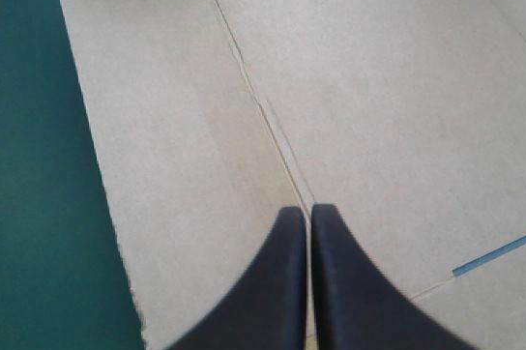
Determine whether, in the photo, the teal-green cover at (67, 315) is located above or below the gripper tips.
below

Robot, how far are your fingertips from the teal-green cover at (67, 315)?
0.205 m

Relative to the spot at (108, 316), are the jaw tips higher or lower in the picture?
higher

